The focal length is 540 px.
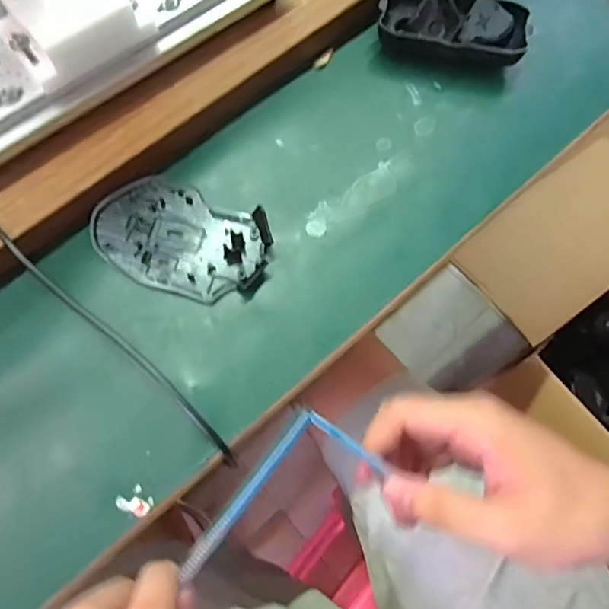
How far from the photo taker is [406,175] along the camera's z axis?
15.22 inches

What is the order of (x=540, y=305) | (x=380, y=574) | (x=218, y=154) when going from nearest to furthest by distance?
(x=218, y=154) < (x=380, y=574) < (x=540, y=305)

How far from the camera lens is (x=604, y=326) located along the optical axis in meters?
1.041

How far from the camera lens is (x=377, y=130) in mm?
397

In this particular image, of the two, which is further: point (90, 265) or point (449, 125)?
point (449, 125)

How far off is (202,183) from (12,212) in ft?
0.401

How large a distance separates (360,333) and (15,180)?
24.5 centimetres

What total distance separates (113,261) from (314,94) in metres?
0.196

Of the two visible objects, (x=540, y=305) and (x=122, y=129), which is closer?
(x=122, y=129)

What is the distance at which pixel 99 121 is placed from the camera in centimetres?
36.9

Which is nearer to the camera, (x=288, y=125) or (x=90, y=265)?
(x=90, y=265)

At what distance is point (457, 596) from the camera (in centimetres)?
41.8

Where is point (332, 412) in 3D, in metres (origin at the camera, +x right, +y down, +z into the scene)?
(0.024, 0.093, 0.469)

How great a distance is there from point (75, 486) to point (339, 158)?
0.276 metres

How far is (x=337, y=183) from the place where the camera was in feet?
1.251

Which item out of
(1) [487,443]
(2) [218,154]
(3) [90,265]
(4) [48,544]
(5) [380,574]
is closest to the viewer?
(1) [487,443]

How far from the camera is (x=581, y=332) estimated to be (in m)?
0.998

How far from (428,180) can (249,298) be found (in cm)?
15.7

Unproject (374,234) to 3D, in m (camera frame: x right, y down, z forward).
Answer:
(0.049, -0.049, 0.372)

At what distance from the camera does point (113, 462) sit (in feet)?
1.032

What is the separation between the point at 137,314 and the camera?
0.337 meters

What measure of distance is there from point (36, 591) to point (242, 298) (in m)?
0.204

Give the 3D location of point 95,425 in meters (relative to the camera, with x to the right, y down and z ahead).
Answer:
(-0.125, 0.072, 0.319)
